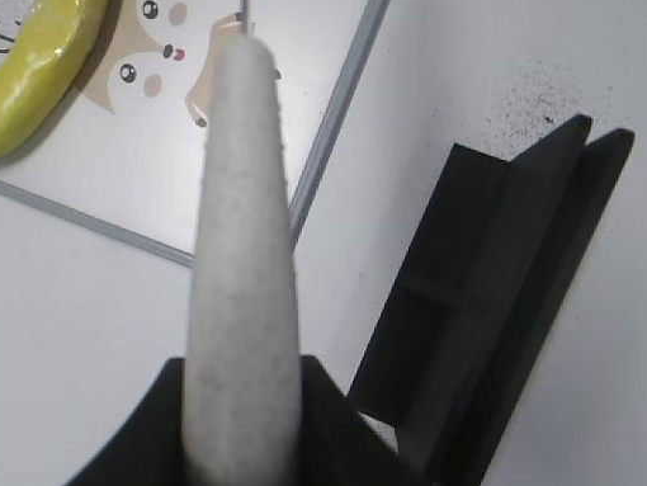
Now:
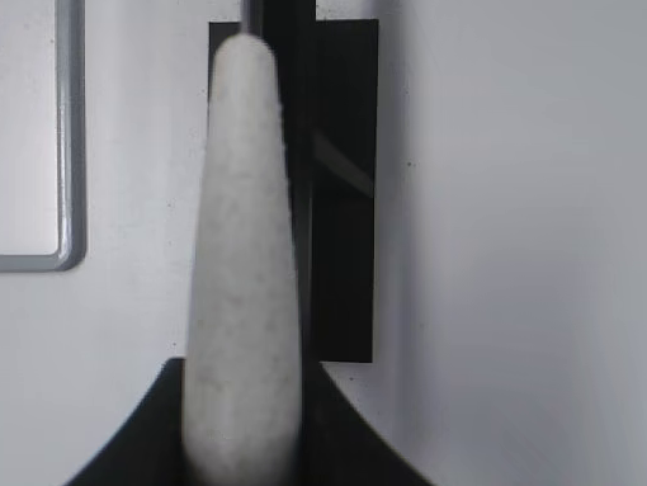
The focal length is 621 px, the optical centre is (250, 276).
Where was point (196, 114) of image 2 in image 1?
[413, 212]
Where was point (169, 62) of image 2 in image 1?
[408, 162]
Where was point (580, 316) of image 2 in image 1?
out of view
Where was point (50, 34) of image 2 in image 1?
[321, 106]
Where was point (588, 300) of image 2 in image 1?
out of view
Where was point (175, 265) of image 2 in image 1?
[348, 325]
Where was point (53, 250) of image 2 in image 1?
hidden
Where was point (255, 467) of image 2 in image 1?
moved
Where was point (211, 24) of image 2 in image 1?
[456, 145]
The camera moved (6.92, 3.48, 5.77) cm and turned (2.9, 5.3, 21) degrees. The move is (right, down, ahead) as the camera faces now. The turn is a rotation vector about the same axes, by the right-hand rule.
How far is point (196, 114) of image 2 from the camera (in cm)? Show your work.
Match in image 1: (413, 212)
Lens distortion: small
With the camera's turn undone = (413, 212) rotated by (-2.9, -5.3, -21) degrees = (326, 201)
Disparity in x = 326 − 196 = 130 px
Pixels from centre = 326 − 250 = 76 px
Depth = (focal length × move right − pixels from centre × move ahead) ÷ disparity = (621 × 6.92 − 76 × 5.77) ÷ 130 = (4297.32 − 438.52) ÷ 130 = 3858.8 ÷ 130 = 29.7 cm
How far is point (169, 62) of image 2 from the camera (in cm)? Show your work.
Match in image 1: (408, 162)
Lens distortion: small
With the camera's turn undone = (408, 162) rotated by (-2.9, -5.3, -21) degrees = (304, 158)
Disparity in x = 304 − 169 = 135 px
Pixels from centre = 304 − 250 = 54 px
Depth = (focal length × move right − pixels from centre × move ahead) ÷ disparity = (621 × 6.92 − 54 × 5.77) ÷ 135 = (4297.32 − 311.58) ÷ 135 = 3985.74 ÷ 135 = 29.5 cm
